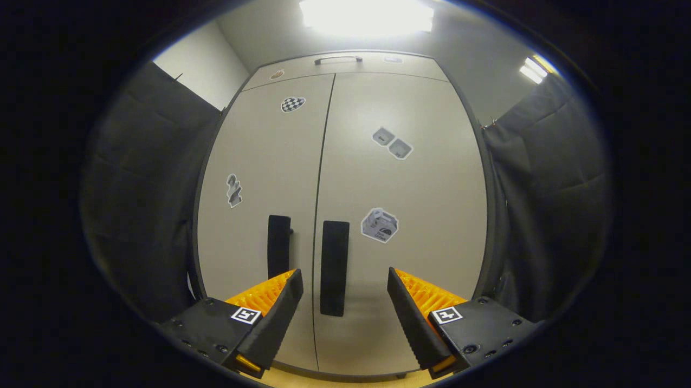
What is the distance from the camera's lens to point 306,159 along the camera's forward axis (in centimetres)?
24.0

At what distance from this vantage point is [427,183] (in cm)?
21.5

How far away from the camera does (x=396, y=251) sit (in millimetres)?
202

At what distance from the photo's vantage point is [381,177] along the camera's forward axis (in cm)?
22.4

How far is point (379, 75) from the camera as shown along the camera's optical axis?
27.3 centimetres

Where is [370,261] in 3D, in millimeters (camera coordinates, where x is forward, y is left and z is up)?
(203, -31, -96)

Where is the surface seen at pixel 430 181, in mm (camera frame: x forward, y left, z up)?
(215, -114, 20)

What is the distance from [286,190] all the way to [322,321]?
0.742ft

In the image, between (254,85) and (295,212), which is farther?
(254,85)

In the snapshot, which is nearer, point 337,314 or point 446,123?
point 337,314

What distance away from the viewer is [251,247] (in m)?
0.221

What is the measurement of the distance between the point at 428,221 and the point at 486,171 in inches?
5.44

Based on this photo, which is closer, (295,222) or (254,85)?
(295,222)

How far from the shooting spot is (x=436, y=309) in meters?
0.071

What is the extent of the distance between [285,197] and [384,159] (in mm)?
149

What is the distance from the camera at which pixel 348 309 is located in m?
0.191

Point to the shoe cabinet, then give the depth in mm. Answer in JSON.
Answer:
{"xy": [345, 216], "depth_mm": 218}

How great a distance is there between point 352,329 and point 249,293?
191 mm
